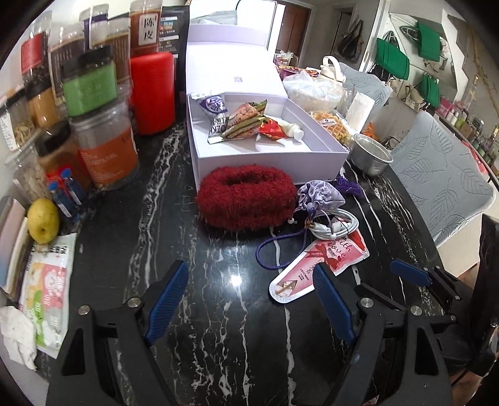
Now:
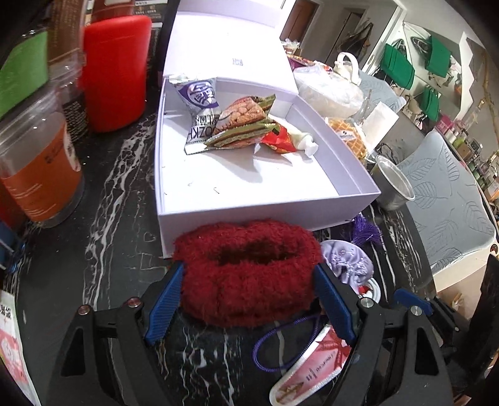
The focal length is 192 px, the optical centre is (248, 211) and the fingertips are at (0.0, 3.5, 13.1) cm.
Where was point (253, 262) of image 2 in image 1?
[248, 182]
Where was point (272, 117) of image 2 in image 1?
[267, 116]
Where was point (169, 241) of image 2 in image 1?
[200, 180]
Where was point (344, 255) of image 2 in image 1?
[313, 184]
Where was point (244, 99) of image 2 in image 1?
[244, 105]
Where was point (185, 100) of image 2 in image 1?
[204, 110]
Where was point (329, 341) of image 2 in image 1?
[315, 251]
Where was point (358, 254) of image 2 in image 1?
[324, 183]
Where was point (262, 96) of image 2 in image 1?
[257, 102]
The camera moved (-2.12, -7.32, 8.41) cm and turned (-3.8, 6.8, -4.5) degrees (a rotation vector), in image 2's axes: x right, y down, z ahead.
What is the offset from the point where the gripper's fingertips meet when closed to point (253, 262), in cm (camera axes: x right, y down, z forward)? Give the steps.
In image 1: (248, 182)
Lens distortion: small
Corrected for the turn = (248, 182) rotated by (3.8, -6.8, 4.5) degrees = (228, 168)
Parallax in y = 168 − 262 = -94 px
Pixels from centre = 168 − 211 = -43 px
Depth = (focal length × move down − pixels from centre × move ahead) ÷ parallax = (192 × (-7.32) − (-43) × 8.41) ÷ (-94) = (-1405.44 − (-361.63)) ÷ (-94) = -1043.81 ÷ (-94) = 11.1 cm
Right of the camera = (x − centre x) × depth ÷ focal length = (253 − 248) × 11.1 ÷ 192 = 0.3 cm
Down from the camera = (y − centre y) × depth ÷ focal length = (262 − 211) × 11.1 ÷ 192 = 2.9 cm
From the fingertips = (right, down, depth) − fingertips = (0.3, 2.9, 11.1) − (0.0, 3.5, 13.1) = (0.3, -0.6, -2.0) cm
Between the fingers? yes
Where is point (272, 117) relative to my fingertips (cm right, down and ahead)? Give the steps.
In image 1: (267, 116)
Lens distortion: too large to triangulate
Depth ≈ 29.2 cm
Right of the camera ≈ 4.0 cm
Down from the camera ≈ -15.7 cm
From the fingertips = (right, down, depth) − fingertips = (4.0, -15.7, 29.2) − (0.0, 3.5, 13.1) = (4.0, -19.2, 16.1) cm
Between the fingers? no
